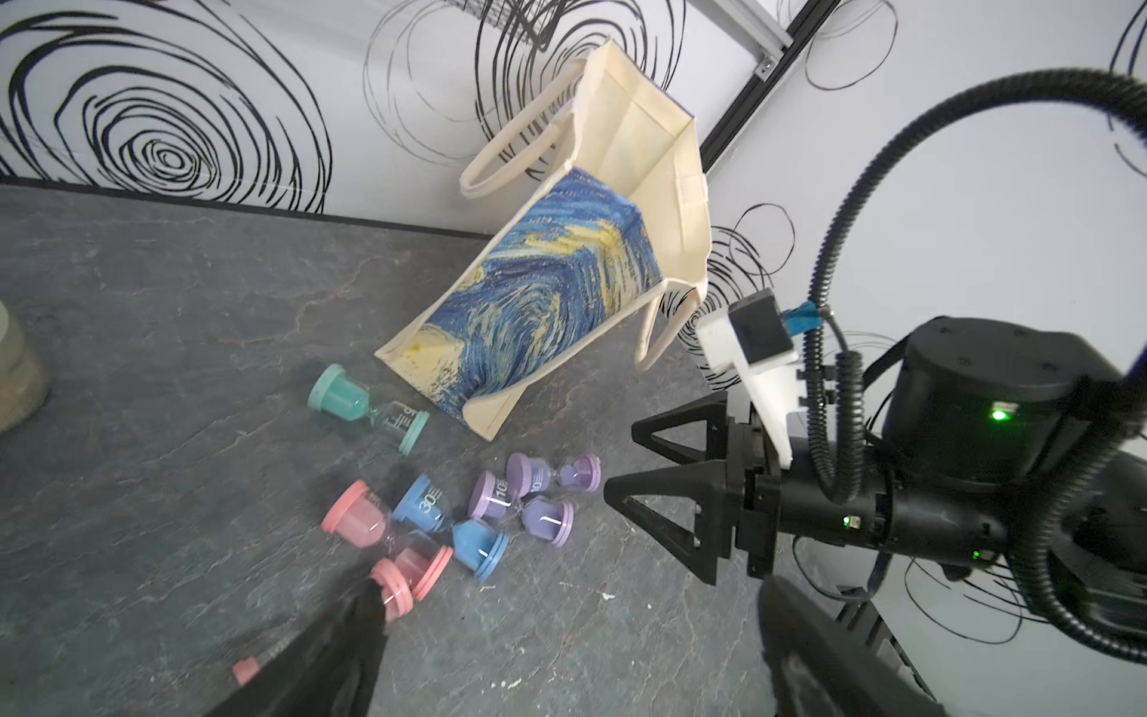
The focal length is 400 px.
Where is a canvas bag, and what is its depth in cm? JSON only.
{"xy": [619, 135], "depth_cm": 53.4}
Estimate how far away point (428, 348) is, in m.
0.450
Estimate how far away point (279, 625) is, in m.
0.290
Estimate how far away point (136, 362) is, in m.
0.331
